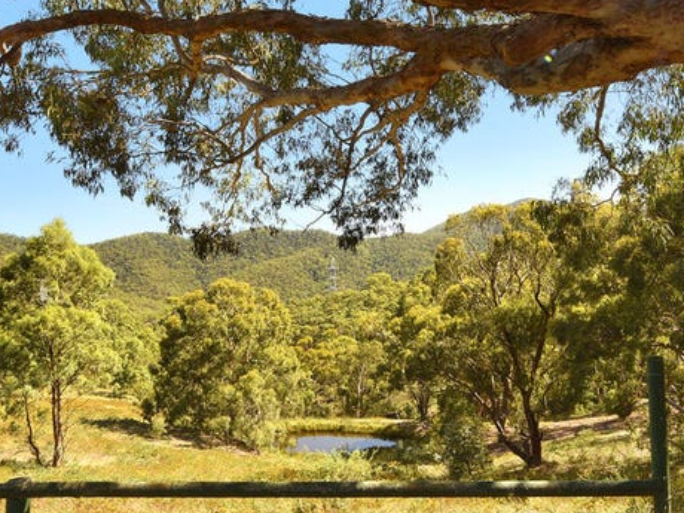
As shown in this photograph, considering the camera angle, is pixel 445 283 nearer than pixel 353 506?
No

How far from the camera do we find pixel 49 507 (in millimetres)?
8413

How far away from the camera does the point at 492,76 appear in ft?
12.8

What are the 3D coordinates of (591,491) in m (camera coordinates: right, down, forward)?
(1.47, 1.39, 3.81)

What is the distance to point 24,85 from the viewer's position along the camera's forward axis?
7.32 metres

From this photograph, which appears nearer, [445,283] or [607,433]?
[445,283]

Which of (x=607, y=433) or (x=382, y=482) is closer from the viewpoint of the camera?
(x=382, y=482)

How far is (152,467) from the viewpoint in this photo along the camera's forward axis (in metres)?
15.0

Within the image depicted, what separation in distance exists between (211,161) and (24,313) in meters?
7.69

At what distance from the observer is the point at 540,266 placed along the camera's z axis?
578 inches

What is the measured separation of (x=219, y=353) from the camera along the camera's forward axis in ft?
80.3

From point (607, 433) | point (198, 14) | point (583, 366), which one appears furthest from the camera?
point (607, 433)

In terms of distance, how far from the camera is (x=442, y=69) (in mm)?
4309

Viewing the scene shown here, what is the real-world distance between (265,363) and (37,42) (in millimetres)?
19484

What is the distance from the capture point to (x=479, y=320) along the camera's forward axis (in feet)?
49.8

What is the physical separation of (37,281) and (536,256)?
1067 centimetres

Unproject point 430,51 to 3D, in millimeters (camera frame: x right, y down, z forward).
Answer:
(526, -1206, 3937)

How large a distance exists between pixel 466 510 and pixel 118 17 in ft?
18.1

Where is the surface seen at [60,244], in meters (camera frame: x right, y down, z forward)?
(-5.91, -0.23, 14.31)

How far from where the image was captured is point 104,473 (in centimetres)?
1260

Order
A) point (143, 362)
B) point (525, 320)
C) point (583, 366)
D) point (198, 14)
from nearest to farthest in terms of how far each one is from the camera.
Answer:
point (198, 14)
point (583, 366)
point (525, 320)
point (143, 362)

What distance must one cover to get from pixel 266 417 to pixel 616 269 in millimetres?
16241

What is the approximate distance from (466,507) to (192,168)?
16.3 feet
